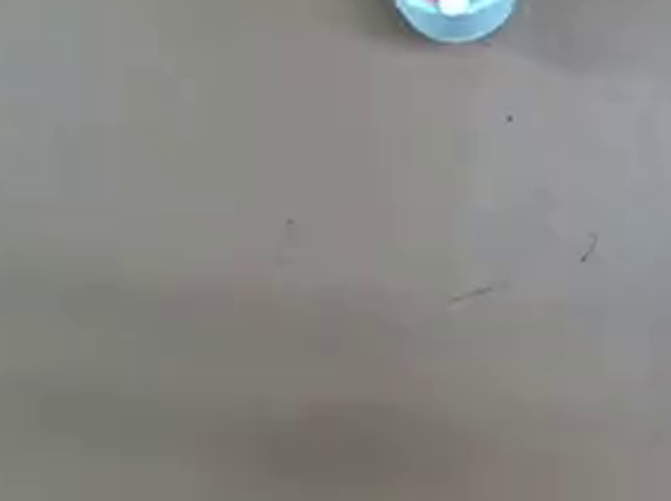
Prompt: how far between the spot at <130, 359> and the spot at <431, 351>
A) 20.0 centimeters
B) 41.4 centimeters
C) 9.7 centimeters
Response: A

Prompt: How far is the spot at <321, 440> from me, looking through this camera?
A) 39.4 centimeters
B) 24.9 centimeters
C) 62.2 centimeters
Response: C

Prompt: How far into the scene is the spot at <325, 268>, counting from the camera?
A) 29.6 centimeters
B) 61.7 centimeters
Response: B

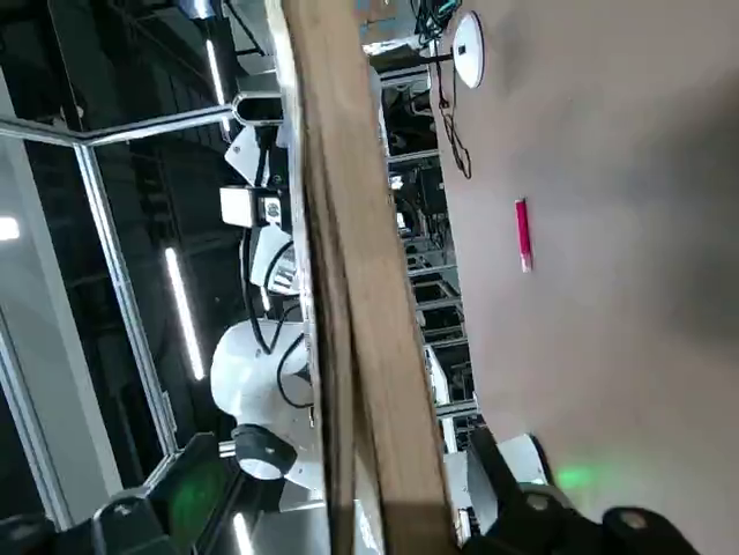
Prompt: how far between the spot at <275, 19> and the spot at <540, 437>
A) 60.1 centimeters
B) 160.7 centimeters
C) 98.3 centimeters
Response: C

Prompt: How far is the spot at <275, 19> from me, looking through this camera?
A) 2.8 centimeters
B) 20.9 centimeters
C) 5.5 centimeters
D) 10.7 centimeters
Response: D

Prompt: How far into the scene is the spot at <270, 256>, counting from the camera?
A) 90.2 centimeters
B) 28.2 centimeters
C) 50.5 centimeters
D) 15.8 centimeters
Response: C

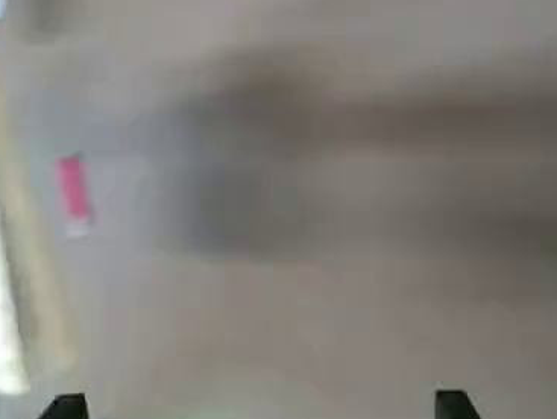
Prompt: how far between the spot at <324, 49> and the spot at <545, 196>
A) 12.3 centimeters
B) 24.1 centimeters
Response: B

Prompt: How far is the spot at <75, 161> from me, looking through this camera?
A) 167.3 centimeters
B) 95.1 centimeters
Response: B

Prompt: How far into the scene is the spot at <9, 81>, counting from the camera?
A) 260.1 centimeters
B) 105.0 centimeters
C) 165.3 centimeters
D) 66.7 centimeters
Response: B

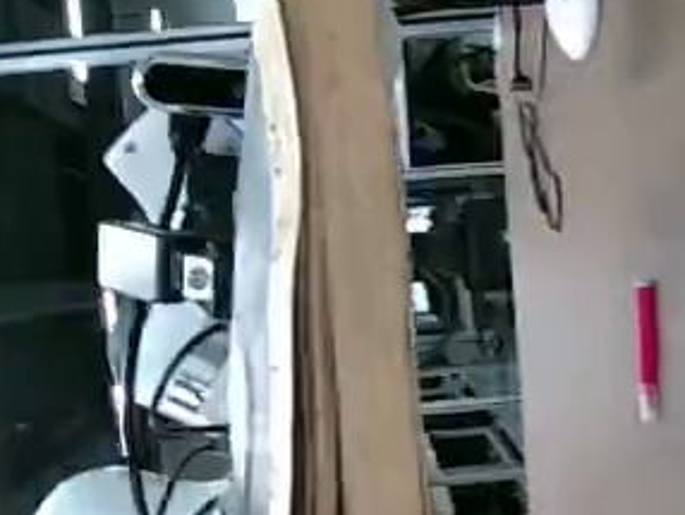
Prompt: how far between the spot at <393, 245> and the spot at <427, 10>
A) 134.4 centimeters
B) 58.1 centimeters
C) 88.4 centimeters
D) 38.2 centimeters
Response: A

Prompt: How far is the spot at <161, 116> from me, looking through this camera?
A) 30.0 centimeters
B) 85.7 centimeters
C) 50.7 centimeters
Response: C

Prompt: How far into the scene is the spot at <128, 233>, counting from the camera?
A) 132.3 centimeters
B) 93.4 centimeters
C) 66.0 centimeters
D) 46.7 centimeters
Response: D

